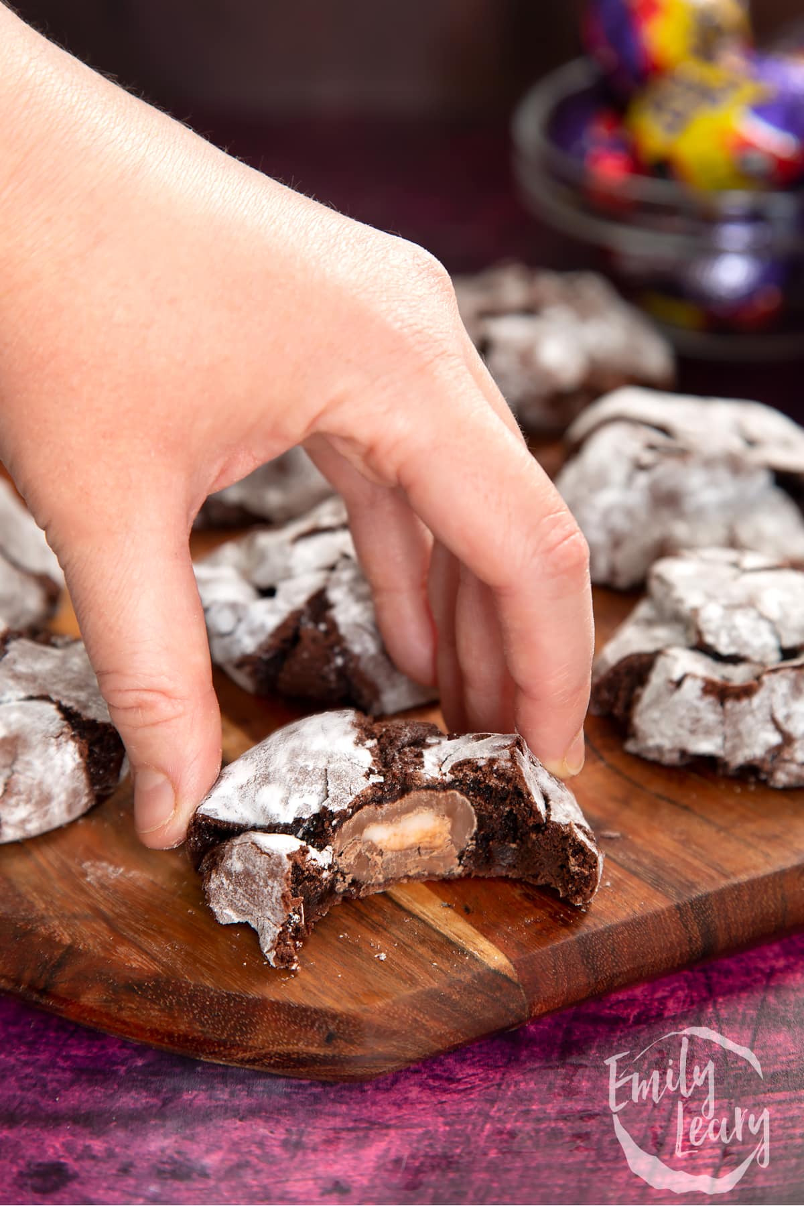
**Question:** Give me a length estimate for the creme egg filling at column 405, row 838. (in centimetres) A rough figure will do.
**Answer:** About 3 cm

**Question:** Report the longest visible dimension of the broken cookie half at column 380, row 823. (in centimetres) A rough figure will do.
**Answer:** About 8 cm

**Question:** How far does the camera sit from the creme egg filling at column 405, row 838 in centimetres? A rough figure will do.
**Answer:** About 39 cm

